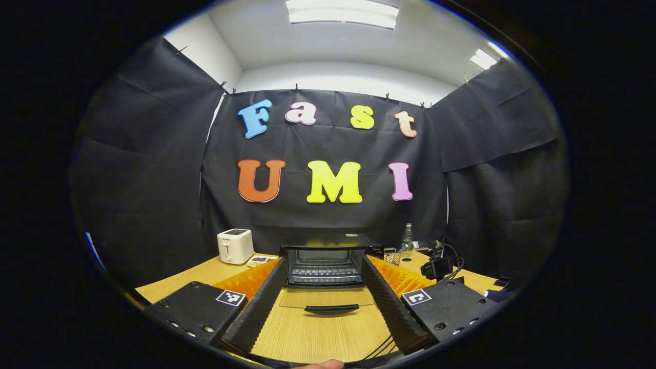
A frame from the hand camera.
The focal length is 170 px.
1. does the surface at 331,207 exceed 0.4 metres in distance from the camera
Yes.
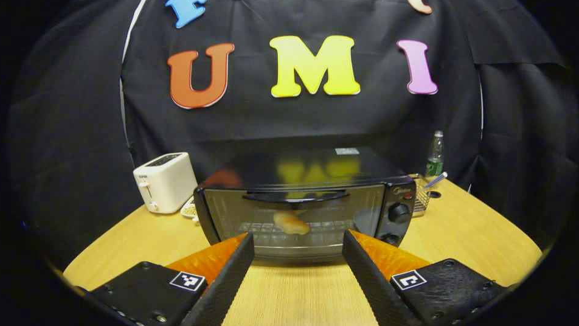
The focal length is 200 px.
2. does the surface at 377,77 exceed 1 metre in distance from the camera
No.
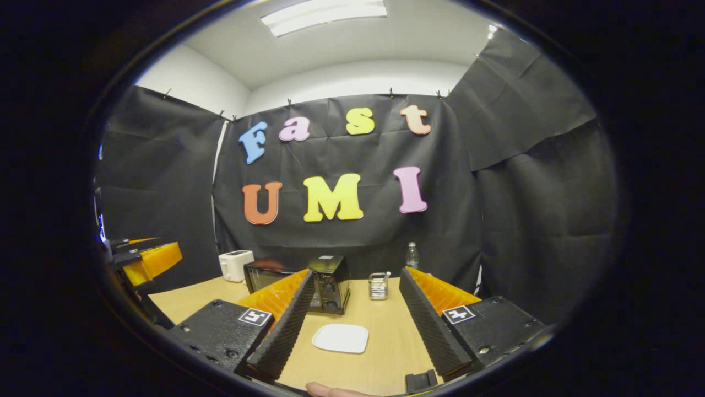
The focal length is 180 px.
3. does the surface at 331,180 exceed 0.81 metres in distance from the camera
Yes.
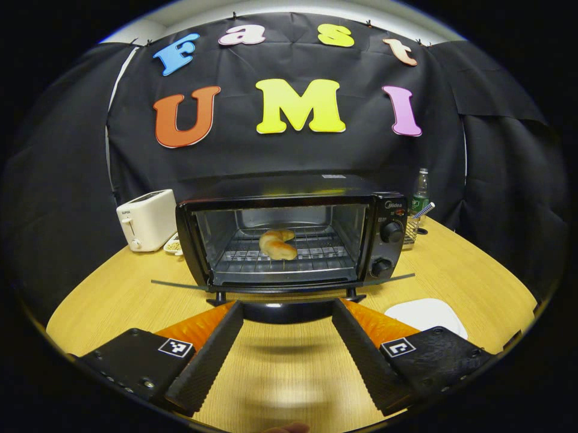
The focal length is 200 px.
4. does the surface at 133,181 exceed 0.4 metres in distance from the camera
Yes.
